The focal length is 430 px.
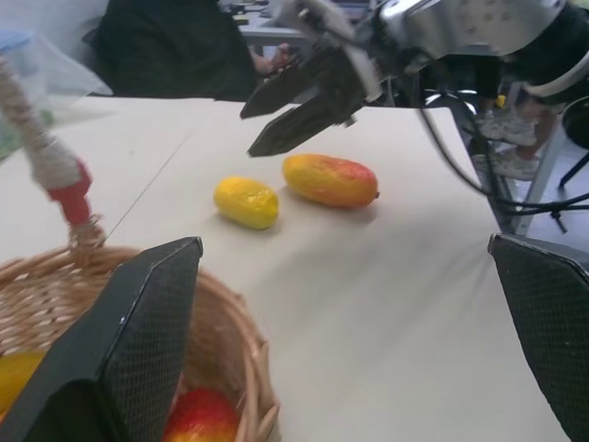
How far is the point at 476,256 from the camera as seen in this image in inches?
15.72

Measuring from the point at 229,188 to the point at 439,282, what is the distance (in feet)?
0.745

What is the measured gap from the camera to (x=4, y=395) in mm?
239

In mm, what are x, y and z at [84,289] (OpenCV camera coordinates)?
(-136, 44, 272)

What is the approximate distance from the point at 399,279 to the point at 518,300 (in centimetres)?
29.9

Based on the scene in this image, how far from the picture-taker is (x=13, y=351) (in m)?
0.286

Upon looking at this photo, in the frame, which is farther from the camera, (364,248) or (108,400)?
(364,248)

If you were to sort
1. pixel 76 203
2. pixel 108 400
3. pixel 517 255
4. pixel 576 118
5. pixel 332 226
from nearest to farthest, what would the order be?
pixel 108 400 → pixel 517 255 → pixel 76 203 → pixel 576 118 → pixel 332 226

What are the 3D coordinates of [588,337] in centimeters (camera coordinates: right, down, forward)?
(4.8, 1.9, 6.8)

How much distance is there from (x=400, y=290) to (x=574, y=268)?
307mm

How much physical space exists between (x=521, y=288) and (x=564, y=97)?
318 millimetres

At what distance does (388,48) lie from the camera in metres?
0.316

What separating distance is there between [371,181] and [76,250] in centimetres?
29.6

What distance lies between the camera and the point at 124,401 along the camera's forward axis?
2.40 inches

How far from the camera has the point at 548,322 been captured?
7.8 centimetres

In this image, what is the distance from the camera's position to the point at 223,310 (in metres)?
0.223

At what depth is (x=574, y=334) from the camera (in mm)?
71

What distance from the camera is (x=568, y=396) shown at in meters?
0.073

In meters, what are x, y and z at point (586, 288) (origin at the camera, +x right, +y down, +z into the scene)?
(0.048, 0.011, 0.069)

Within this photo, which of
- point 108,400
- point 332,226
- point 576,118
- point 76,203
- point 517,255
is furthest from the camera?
point 332,226

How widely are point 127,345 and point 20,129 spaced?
0.183m

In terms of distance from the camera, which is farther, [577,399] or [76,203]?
[76,203]
